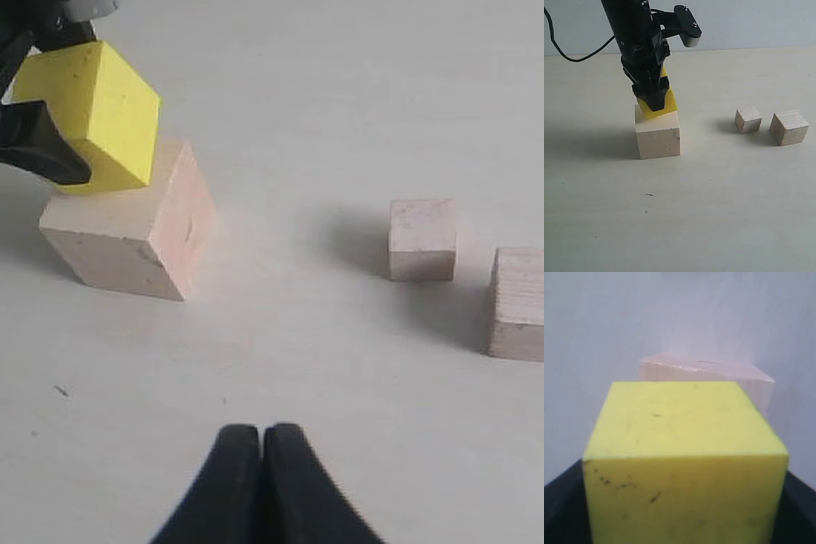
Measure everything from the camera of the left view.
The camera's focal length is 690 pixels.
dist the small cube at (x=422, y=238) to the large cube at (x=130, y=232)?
18.0 cm
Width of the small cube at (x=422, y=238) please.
4.0 cm
